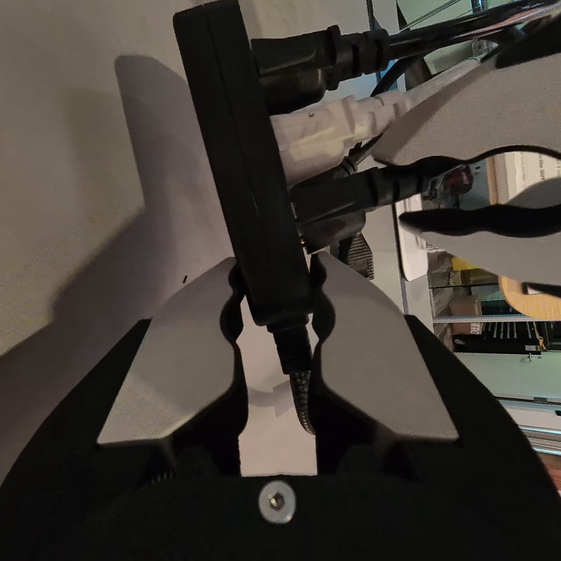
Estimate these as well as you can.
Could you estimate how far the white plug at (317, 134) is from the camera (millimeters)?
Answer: 120 millimeters
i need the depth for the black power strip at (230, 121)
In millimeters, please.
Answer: 109 millimeters
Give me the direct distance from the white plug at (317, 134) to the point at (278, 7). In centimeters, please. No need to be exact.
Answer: 21 centimeters
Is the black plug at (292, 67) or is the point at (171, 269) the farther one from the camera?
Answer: The point at (171, 269)
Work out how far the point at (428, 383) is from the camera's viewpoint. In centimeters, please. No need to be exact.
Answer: 7 centimeters
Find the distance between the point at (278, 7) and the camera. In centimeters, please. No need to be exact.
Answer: 26 centimeters
